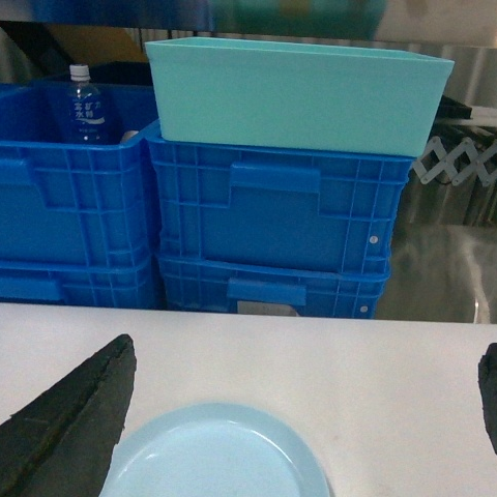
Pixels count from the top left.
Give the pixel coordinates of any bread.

I can't spot any bread.

